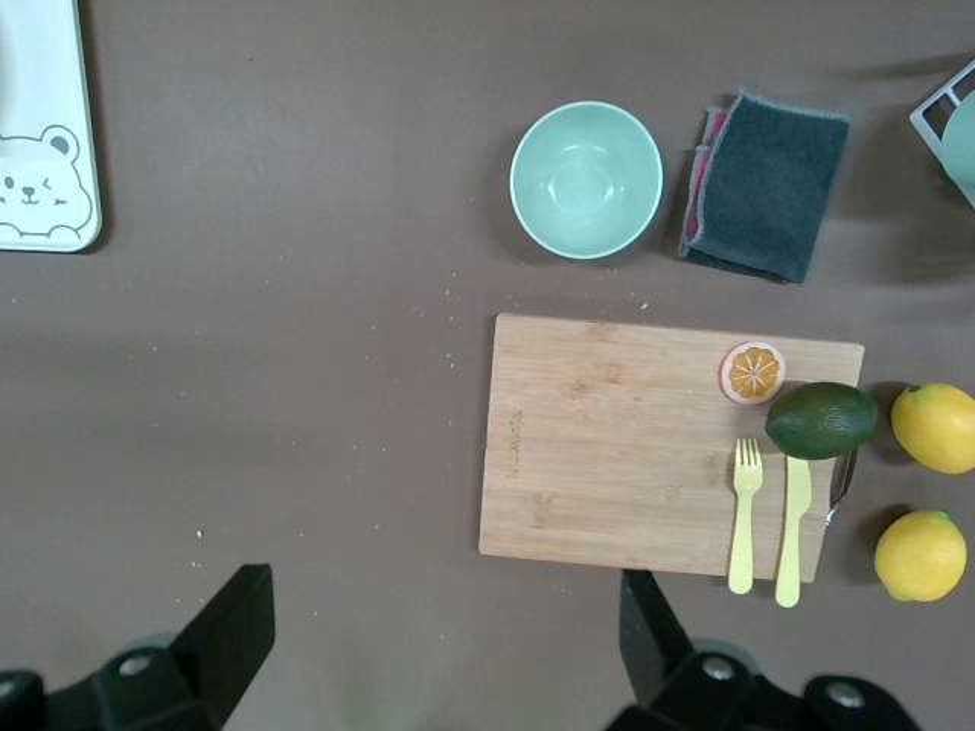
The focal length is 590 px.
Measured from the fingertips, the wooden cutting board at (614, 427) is 40 centimeters away.
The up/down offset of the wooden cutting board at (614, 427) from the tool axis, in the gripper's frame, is 4 centimeters down.
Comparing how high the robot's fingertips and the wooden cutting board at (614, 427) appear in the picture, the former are lower.
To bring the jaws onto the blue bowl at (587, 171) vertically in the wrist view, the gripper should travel 19 centimeters up.
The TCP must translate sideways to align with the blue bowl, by 10 centimeters to the right.
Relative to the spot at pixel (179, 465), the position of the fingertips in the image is lower.
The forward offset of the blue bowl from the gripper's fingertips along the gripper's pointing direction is 36 centimeters.
